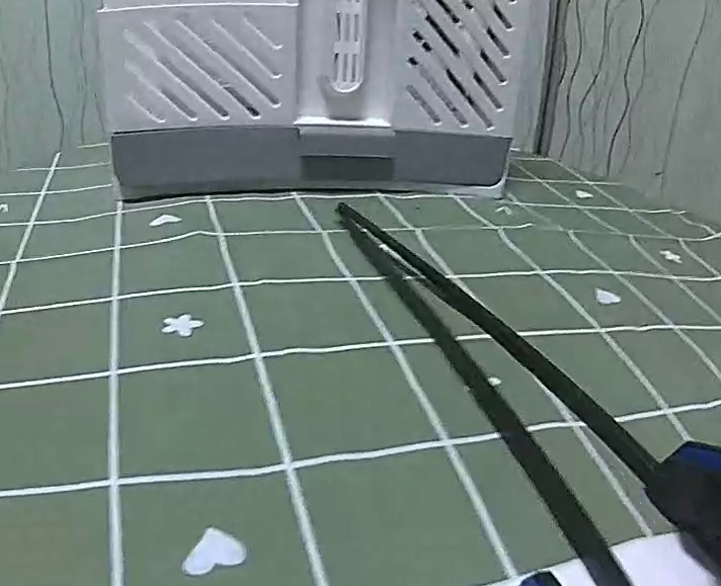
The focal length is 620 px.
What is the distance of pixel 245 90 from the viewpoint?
0.321 metres

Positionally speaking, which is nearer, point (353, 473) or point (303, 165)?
point (353, 473)

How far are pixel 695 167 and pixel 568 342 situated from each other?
26.07 inches

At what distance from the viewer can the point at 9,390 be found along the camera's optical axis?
0.586 ft

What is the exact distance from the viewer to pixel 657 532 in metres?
0.160

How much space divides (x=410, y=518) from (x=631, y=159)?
2.358 feet

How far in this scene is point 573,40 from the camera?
2.204ft

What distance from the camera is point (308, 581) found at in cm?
13.4

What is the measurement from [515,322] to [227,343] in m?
0.117

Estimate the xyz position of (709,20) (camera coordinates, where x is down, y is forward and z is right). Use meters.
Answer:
(-0.366, 0.656, 0.456)

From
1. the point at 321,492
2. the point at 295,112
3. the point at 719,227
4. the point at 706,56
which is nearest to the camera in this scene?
the point at 321,492

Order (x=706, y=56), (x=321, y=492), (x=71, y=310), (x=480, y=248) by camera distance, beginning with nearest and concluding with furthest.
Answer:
(x=321, y=492)
(x=71, y=310)
(x=480, y=248)
(x=706, y=56)

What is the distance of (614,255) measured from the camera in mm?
334

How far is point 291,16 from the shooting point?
30.7 cm

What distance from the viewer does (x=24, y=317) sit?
0.217m

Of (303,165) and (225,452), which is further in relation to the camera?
(303,165)

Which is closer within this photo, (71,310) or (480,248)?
(71,310)

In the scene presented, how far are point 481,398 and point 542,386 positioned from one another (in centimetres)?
2.7

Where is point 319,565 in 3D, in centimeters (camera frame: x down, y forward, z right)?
(6.5, 13.9, -0.9)

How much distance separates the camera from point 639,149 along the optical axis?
2.415 ft

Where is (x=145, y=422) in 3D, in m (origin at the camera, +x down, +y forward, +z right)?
(0.038, 0.174, -0.064)

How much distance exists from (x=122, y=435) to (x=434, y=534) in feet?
0.306

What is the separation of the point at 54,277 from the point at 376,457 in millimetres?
164
